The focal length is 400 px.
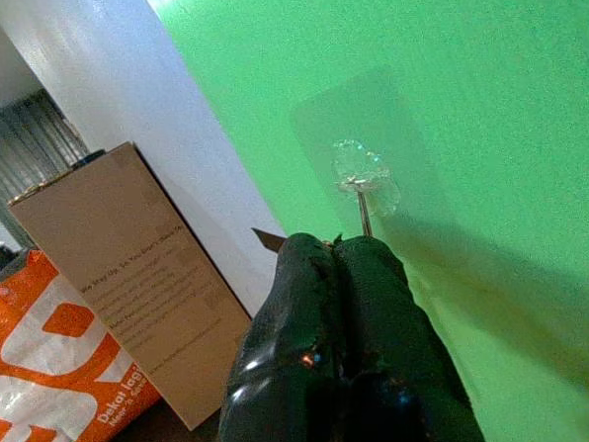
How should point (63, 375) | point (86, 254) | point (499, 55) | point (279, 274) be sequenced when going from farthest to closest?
point (63, 375), point (86, 254), point (279, 274), point (499, 55)

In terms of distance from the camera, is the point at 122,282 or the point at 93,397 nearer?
the point at 122,282

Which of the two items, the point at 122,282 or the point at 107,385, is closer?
the point at 122,282

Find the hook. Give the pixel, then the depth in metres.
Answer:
(358,184), 0.117 metres

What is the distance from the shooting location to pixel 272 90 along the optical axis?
0.127 m

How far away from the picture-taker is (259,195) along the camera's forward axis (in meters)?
0.208

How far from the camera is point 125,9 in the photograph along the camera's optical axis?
0.220 m

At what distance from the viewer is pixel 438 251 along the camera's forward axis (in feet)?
0.335

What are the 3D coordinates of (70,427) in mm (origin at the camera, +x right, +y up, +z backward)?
(-354, -327, -639)

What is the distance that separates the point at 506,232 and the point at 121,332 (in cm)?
56.1

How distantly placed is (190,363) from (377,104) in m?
0.560

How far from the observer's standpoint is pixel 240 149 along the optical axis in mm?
189

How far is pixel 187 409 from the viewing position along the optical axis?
1.896 ft

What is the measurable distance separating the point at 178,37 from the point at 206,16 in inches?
1.72

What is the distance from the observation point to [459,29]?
6.4cm

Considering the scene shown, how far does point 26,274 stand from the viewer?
614 mm

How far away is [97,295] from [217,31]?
487 millimetres

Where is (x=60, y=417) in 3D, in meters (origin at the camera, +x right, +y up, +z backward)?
(-0.368, -0.309, -0.635)
